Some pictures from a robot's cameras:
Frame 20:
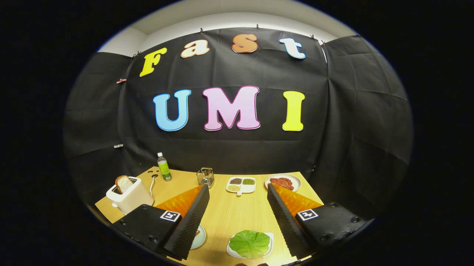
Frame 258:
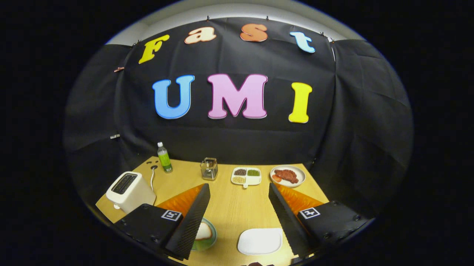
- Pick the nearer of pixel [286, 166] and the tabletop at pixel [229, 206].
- the tabletop at pixel [229, 206]
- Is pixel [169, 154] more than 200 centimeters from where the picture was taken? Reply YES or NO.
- NO
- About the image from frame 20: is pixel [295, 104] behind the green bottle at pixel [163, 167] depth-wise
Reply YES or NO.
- YES
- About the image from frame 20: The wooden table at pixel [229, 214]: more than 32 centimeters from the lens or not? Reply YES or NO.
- YES
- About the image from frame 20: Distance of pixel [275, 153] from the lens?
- 82.6 centimeters
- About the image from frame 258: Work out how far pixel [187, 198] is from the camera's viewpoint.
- 10.1 centimeters
